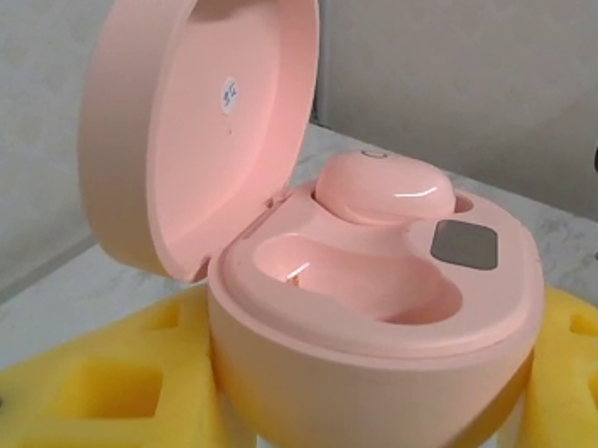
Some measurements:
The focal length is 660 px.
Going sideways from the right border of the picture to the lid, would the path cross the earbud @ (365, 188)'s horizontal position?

yes

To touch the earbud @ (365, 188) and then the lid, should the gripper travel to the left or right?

left

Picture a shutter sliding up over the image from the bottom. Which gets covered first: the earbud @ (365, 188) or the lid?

the earbud

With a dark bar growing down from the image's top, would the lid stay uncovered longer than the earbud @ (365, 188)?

no

